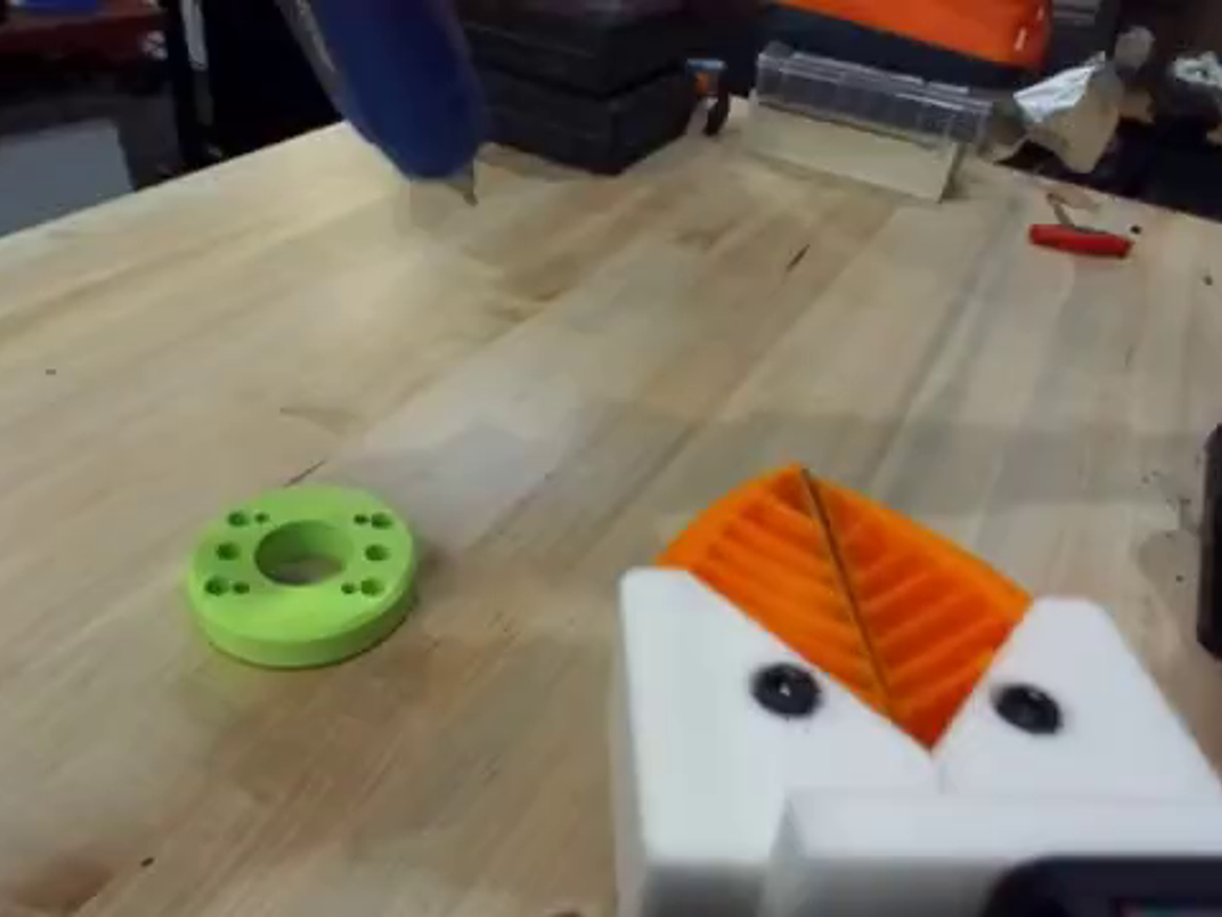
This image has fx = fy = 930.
Input: How much jaw opening does the lime-green disc require?
1) 4 cm
2) 8 cm
Output: 2
